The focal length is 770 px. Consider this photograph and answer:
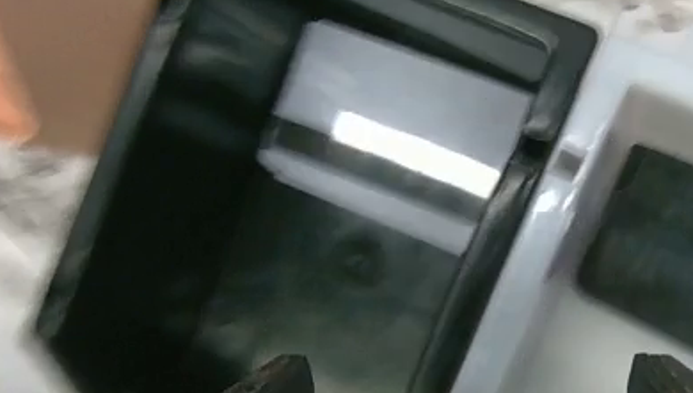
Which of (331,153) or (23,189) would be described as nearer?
(331,153)

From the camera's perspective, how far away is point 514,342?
0.189 meters

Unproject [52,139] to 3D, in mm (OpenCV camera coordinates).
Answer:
(-102, -19, 303)

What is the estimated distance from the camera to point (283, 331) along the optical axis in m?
0.293

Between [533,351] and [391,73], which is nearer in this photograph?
[533,351]

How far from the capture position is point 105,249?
9.52 inches

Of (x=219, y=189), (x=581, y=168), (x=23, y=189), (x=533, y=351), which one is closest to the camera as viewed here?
(x=581, y=168)

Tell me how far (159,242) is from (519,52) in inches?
5.10

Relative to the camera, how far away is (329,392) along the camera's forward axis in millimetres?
283

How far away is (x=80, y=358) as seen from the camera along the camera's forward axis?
0.799 feet

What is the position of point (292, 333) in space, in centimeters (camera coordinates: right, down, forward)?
(-1.9, 5.1, 29.2)

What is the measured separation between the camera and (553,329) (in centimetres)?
26.0

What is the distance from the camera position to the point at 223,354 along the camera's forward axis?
299 millimetres

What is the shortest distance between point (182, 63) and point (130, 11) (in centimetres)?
8.4

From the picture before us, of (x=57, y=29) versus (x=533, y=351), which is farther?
(x=57, y=29)

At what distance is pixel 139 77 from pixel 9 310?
150 mm

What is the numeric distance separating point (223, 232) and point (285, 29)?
0.076 metres

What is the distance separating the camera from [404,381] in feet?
0.888

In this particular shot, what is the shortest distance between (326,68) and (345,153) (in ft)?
0.106

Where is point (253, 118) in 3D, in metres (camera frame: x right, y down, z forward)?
(-0.031, -0.027, 0.287)

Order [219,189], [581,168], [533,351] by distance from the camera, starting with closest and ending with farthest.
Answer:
[581,168] < [533,351] < [219,189]

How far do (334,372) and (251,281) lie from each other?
47 mm

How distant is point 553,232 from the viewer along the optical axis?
0.615 feet
